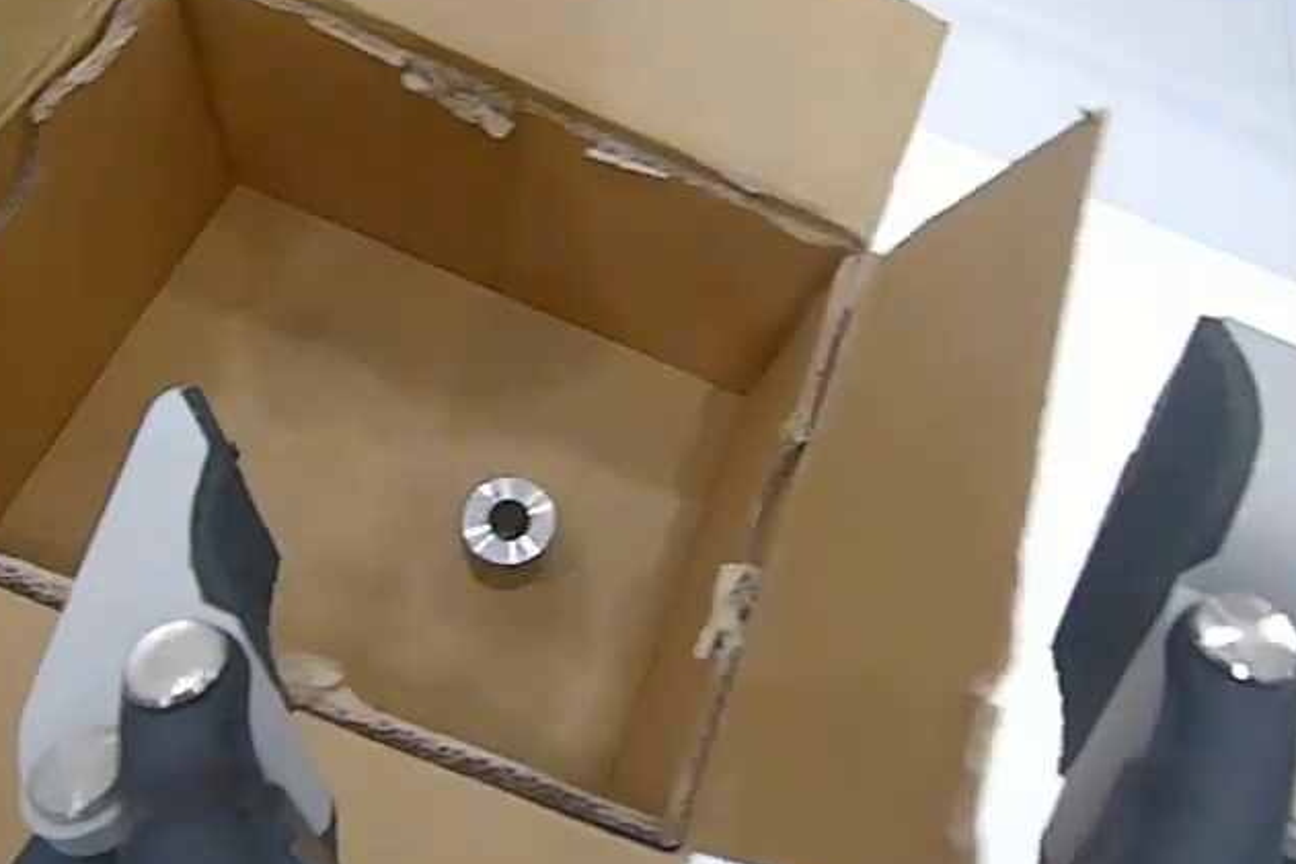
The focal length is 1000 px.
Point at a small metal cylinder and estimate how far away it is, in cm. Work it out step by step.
Pixel: (506, 520)
Endpoints: (508, 477), (508, 581)
Size in pixels = 581 - 477 = 104 px
True size ≈ 4.5 cm
Depth = focal length * true size / size in pixels = 1000 * 4.5 / 104 = 43.3 cm
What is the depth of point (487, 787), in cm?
27.7
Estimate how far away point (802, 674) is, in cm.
29.6
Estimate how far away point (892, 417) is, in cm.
32.3
